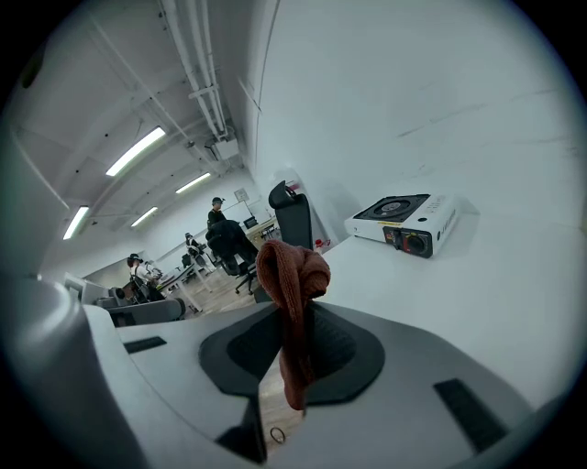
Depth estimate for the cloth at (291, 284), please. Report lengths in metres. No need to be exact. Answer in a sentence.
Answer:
Seen from the camera, the cloth at (291, 284) lies at a depth of 0.1 metres.
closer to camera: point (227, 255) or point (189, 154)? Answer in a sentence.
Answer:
Between point (227, 255) and point (189, 154), the one closer to the camera is point (227, 255).
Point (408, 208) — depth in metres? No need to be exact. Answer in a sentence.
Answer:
The z-distance from the camera to point (408, 208) is 0.4 metres.
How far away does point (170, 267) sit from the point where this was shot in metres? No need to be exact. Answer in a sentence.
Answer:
Seen from the camera, point (170, 267) lies at a depth of 3.8 metres.
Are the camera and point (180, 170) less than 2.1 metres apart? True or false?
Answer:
False
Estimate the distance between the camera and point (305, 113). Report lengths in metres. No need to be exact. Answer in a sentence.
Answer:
The distance between the camera and point (305, 113) comes out to 0.7 metres.
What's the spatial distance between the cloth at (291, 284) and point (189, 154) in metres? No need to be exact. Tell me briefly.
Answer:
Straight-line distance, the cloth at (291, 284) to point (189, 154): 4.5 metres.
